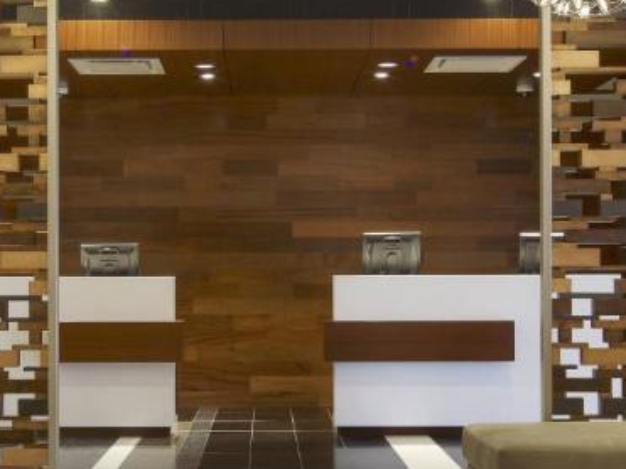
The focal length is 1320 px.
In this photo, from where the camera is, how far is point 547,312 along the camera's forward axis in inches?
266

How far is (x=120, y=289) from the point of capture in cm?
1054

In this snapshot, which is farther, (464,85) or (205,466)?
(464,85)

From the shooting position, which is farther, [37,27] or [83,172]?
[83,172]

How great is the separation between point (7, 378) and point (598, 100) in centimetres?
332

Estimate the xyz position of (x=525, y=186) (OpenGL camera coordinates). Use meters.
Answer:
(2.01, 0.45, -12.58)

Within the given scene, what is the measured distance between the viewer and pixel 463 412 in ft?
34.0

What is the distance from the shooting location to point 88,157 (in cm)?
1271

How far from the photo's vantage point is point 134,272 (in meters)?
10.7

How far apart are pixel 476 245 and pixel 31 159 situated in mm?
6687

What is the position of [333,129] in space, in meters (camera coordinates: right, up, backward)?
(0.19, 1.00, -12.76)

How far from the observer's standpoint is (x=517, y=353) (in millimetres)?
10359

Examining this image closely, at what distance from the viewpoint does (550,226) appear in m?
6.82

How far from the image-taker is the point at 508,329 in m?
10.3

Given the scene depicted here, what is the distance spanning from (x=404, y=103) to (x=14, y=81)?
6462mm

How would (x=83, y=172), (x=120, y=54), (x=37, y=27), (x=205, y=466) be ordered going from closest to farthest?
(x=37, y=27) < (x=205, y=466) < (x=120, y=54) < (x=83, y=172)

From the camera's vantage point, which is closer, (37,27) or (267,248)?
(37,27)

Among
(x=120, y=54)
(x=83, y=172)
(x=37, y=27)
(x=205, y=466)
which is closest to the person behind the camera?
(x=37, y=27)

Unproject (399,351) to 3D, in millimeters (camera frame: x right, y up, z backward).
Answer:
(674, -919, -10288)

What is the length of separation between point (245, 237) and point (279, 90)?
1420 millimetres

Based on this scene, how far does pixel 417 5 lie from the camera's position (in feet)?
34.7

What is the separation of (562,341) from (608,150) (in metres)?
1.01

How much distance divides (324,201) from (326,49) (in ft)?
8.07
